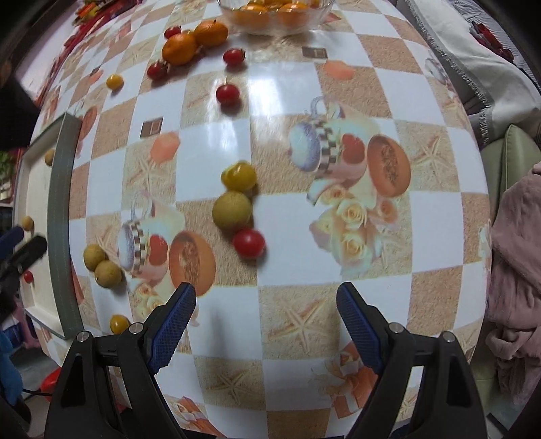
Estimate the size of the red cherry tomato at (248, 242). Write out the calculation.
Actual size ≈ 2.1 cm
Endpoints: (239, 230), (259, 256)
Apparent size = √((259 - 239)² + (256 - 230)²) = 33 px
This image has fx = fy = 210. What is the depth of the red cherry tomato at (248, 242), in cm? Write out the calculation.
Depth = focal length · actual size / apparent size = 210 · 2.1 / 33 = 13.4 cm
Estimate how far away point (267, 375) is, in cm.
14.6
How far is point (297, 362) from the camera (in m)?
0.144
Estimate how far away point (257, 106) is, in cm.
14.9
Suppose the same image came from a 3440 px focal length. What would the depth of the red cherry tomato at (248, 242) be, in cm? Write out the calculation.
Depth = focal length · actual size / apparent size = 3440 · 2.1 / 33 = 218.9 cm
